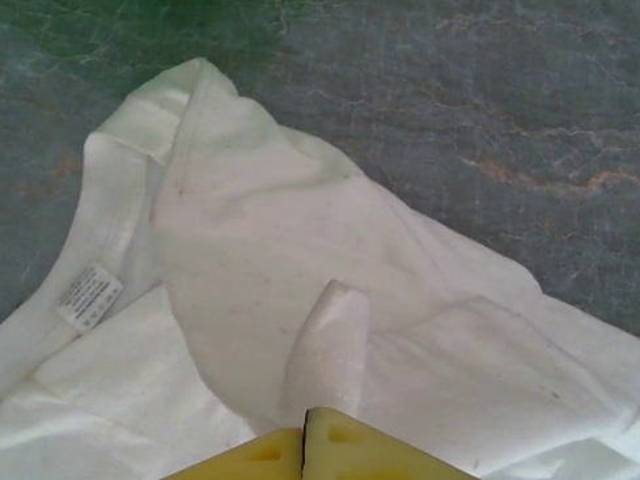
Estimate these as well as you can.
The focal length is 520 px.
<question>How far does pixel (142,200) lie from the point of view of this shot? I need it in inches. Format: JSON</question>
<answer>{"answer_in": 9.9}</answer>
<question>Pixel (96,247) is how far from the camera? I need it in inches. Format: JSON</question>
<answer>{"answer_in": 9.7}</answer>
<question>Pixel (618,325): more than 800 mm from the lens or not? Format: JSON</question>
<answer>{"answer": false}</answer>
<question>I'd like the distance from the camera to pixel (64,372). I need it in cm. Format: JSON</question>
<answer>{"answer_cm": 23.4}</answer>
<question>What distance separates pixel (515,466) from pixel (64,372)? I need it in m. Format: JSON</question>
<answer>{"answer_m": 0.251}</answer>
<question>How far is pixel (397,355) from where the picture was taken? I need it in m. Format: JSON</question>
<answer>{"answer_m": 0.264}</answer>
